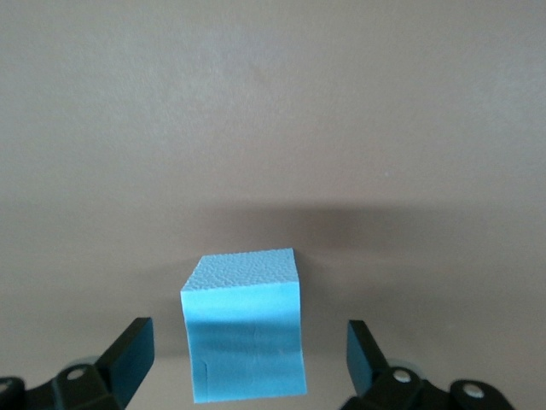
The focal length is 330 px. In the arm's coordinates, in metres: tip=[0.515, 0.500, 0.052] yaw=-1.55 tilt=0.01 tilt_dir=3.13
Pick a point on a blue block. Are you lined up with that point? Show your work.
Blue block: at (245, 337)
Going straight down, the gripper lands at: (253, 326)
Error right in the picture ≈ -0.003 m
Error up in the picture ≈ -0.002 m
Picture right, in the arm's axes = (cos(yaw), sin(yaw)) = (cos(-1.55), sin(-1.55)) = (0.021, -1.000)
Picture up, in the arm's axes = (-sin(yaw), cos(yaw)) = (1.000, 0.021)
Move = error right × picture right + error up × picture up = -0.003 × (0.021, -1.000) + (-0.002) × (1.000, 0.021) = (-0.002, 0.003) m
Target = tip + move = (0.515, 0.500) + (-0.002, 0.003) = (0.513, 0.503) m
Length of the move = √((-0.002)² + 0.003²) = 0.004 m
Lined up (within 0.02 m)? 0.004 < 0.02, so yes
